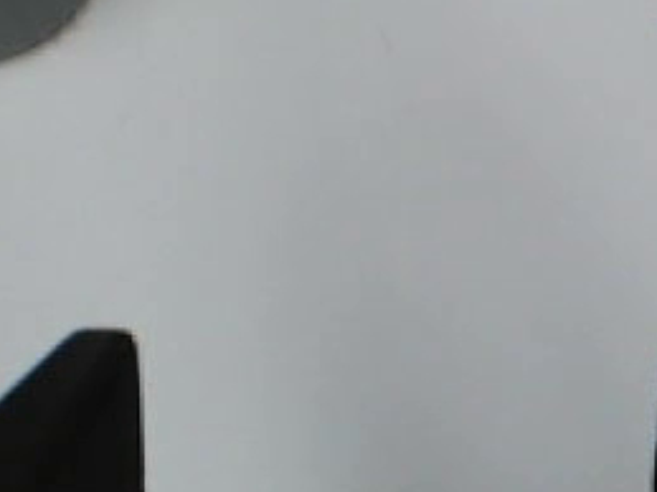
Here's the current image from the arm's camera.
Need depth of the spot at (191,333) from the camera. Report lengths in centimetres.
About 43.3 centimetres.
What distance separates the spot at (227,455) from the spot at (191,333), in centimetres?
About 4.3 centimetres.
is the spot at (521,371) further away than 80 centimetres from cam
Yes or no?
No.
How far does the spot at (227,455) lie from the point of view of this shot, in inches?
About 16.4 inches.
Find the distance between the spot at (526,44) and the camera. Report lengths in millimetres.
About 458 millimetres.
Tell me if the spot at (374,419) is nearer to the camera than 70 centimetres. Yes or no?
Yes.
